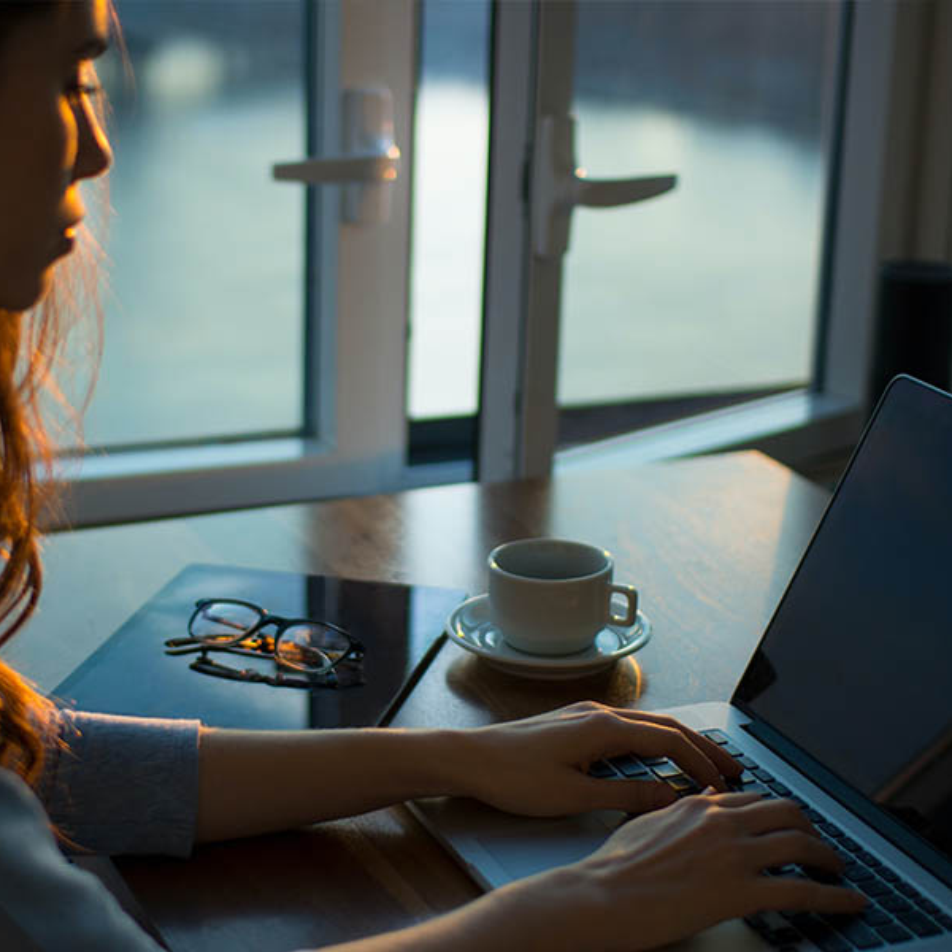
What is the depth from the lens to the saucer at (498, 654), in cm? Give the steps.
Opposite edges: (445, 624), (643, 647)
Real span across the line of sight ≈ 14.5 cm
Span in pixels = √((643 − 445)² + (647 − 624)²) = 199 px
Focal length ≈ 1500 px
Distance from the camera = focal length × real span / span in pixels = 1500 × 14.5 / 199 = 109.3 cm
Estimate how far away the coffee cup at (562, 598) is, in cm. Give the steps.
Opposite edges: (487, 597), (639, 597)
Real span across the line of sight ≈ 10.9 cm
Span in pixels = 639 − 487 = 152 px
Distance from the camera = focal length × real span / span in pixels = 1500 × 10.9 / 152 = 107.6 cm
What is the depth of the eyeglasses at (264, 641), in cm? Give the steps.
Opposite edges: (164, 641), (360, 680)
Real span across the line of sight ≈ 14.9 cm
Span in pixels = √((360 − 164)² + (680 − 641)²) = 200 px
Distance from the camera = focal length × real span / span in pixels = 1500 × 14.9 / 200 = 111.8 cm
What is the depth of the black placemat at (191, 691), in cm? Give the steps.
Opposite edges: (54, 694), (462, 596)
Real span across the line of sight ≈ 30.8 cm
Span in pixels = √((462 − 54)² + (694 − 596)²) = 420 px
Distance from the camera = focal length × real span / span in pixels = 1500 × 30.8 / 420 = 110.0 cm
